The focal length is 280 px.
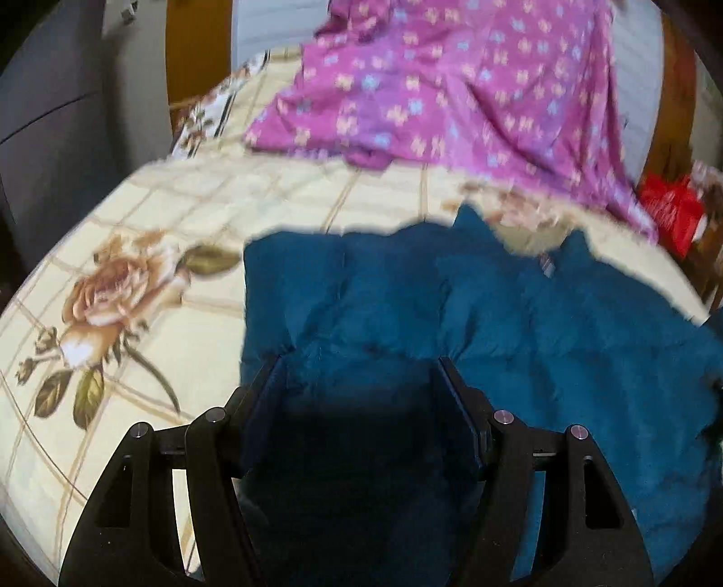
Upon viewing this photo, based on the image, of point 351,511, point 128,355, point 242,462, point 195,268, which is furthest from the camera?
point 195,268

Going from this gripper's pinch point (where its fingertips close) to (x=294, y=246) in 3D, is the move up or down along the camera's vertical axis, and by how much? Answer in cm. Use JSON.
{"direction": "up", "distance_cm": 6.6}

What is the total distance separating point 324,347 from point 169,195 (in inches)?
15.26

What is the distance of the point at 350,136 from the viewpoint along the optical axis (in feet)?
1.536

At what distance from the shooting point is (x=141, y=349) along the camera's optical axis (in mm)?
168

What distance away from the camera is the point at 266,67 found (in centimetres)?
59.0

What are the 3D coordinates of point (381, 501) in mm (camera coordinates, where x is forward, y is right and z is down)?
(88, 9, 81)

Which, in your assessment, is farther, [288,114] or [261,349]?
[288,114]

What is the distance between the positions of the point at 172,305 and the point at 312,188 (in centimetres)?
25.0

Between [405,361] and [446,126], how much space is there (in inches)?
23.59

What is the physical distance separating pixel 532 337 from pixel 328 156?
1.478 feet

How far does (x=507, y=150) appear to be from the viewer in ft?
2.137

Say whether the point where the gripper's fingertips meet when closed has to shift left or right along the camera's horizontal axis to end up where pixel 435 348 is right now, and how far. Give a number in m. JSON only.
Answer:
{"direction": "right", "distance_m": 0.041}

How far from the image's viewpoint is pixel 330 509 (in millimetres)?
84

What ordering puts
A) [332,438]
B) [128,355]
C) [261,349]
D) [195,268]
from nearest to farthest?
[332,438], [261,349], [128,355], [195,268]

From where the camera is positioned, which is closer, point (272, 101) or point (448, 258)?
point (448, 258)

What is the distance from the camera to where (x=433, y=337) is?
14.6 cm

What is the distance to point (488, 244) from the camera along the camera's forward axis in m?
0.227

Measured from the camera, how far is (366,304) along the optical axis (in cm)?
14.8

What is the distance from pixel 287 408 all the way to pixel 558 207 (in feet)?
1.951

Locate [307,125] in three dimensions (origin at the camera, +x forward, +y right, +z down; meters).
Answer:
(0.466, -0.098, -0.333)

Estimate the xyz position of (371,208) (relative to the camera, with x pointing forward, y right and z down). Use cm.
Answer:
(33.8, 1.7, -11.0)

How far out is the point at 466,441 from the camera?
7.1cm

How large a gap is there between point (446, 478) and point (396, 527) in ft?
0.097

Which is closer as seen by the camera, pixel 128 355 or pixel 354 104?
pixel 128 355

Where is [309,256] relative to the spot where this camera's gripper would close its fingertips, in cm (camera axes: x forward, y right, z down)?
(3.4, -2.9, -5.8)

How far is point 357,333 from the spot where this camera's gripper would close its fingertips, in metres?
0.019
